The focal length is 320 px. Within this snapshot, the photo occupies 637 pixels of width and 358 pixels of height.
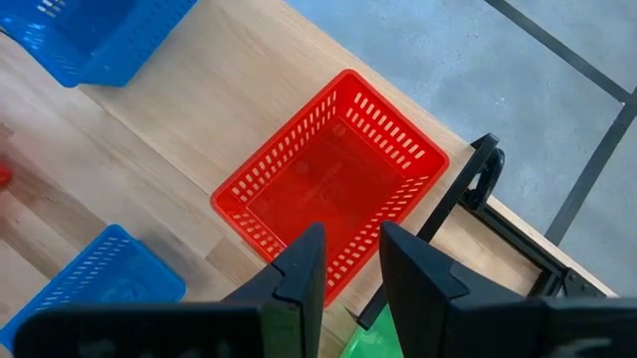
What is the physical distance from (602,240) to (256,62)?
175.2 centimetres

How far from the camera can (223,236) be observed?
42.2 centimetres

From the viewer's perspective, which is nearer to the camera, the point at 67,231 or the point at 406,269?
the point at 406,269

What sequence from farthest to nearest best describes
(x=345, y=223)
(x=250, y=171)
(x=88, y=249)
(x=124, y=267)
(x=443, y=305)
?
(x=124, y=267), (x=88, y=249), (x=345, y=223), (x=250, y=171), (x=443, y=305)

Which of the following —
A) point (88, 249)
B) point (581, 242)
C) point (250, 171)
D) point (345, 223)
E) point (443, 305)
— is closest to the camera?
point (443, 305)

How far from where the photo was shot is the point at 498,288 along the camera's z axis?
6.4 cm

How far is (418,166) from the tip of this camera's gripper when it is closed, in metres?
0.185

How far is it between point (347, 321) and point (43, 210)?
41.3 centimetres

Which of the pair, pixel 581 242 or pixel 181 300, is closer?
pixel 181 300

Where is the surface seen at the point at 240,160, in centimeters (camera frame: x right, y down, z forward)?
(-7.7, -1.9, 29.4)

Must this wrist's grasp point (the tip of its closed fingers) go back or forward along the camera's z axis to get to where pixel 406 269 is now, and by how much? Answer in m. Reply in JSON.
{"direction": "back", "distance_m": 0.029}

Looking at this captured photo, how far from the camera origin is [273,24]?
0.326m

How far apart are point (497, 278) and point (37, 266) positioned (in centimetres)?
59.9

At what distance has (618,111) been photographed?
5.125 ft

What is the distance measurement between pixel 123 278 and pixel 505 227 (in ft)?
1.668

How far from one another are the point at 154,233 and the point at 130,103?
0.615 feet

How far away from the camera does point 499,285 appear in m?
0.065

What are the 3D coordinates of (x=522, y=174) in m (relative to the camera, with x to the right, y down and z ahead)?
(0.891, -0.029, 1.446)

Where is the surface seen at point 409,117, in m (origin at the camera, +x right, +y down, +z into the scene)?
(0.084, -0.063, 0.319)

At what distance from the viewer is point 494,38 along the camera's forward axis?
157.0 cm

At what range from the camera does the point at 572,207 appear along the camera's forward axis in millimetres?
1439

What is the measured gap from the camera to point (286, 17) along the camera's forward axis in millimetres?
329

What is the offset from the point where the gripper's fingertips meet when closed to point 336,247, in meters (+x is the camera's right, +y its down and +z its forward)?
(0.000, 0.041, 0.179)

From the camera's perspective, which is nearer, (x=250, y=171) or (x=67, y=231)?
(x=250, y=171)

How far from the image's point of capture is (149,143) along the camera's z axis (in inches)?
11.34

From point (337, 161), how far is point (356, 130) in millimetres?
35

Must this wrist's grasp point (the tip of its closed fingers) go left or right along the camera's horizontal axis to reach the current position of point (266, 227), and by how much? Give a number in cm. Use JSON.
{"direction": "left", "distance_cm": 6.1}
